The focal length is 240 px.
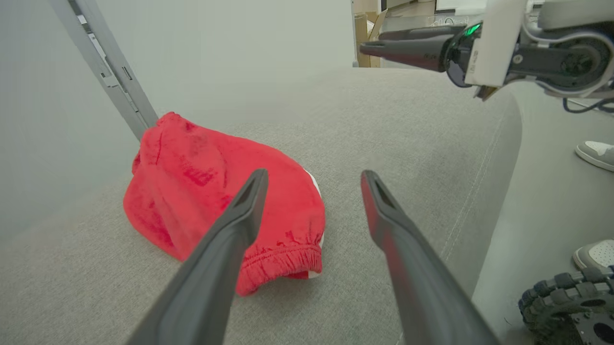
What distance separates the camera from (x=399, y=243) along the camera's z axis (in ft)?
0.24

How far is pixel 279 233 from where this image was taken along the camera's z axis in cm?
18.0

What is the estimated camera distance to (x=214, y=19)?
0.72 m

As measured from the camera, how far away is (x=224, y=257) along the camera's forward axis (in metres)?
0.07

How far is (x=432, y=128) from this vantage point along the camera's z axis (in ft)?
1.17

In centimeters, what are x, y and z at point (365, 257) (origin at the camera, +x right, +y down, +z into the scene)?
(5.3, 8.5, 21.3)

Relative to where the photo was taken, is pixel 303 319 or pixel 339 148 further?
pixel 339 148

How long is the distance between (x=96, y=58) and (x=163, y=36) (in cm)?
17.5

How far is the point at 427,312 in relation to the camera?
5.5cm

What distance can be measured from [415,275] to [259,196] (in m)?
0.06

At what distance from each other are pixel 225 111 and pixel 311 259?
0.77m

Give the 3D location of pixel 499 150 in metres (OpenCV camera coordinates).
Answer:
(0.270, -0.021, 0.322)

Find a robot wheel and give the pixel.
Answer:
(566, 302)

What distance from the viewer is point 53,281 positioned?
0.22m

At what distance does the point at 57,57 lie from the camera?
497 mm

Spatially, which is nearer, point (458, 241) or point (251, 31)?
point (458, 241)

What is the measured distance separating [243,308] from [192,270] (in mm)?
154

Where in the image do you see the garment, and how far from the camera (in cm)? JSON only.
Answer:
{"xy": [192, 192], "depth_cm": 23.2}
